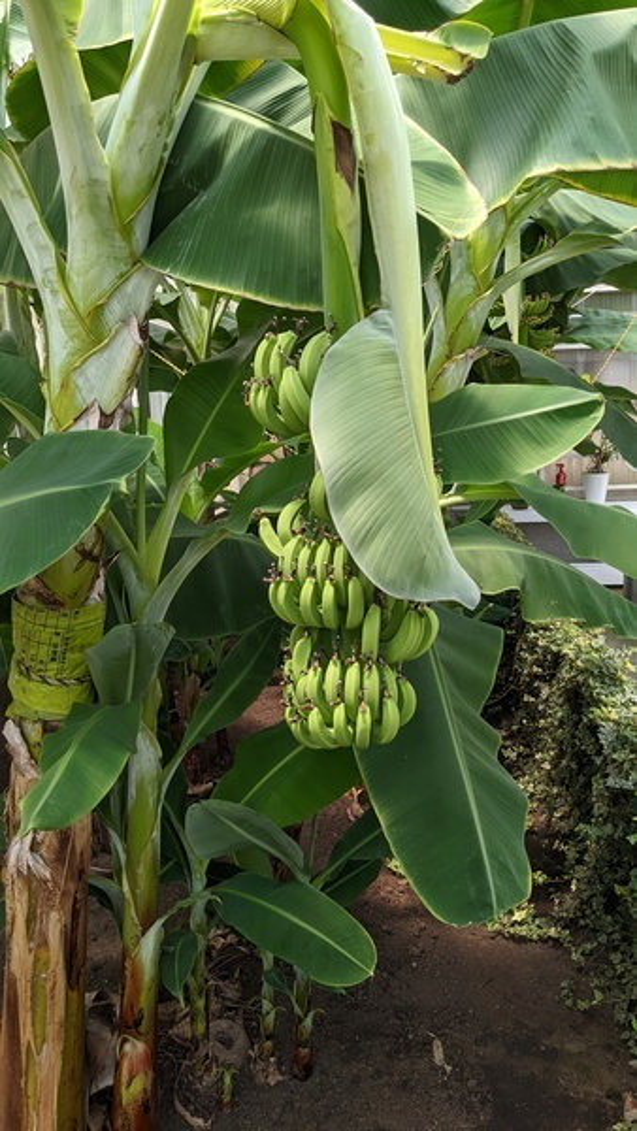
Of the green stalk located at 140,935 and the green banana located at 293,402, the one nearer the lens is the green banana.
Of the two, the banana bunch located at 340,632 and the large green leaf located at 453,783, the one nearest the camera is the banana bunch.
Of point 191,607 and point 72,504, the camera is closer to point 72,504.
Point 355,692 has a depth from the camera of 2.2 m.
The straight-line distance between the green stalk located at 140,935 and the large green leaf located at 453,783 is 0.9 m.
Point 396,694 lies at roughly 2.3 m from the camera.
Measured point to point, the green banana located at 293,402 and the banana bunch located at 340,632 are 0.4 m apart.
